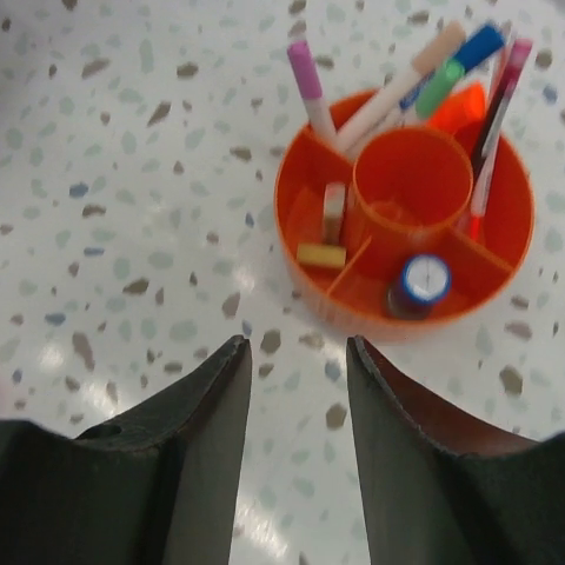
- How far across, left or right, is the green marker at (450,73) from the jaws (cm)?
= 7.4 right
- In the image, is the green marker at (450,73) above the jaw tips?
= yes
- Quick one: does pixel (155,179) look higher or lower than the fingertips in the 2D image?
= higher
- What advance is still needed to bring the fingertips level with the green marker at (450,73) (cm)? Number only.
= 14.5
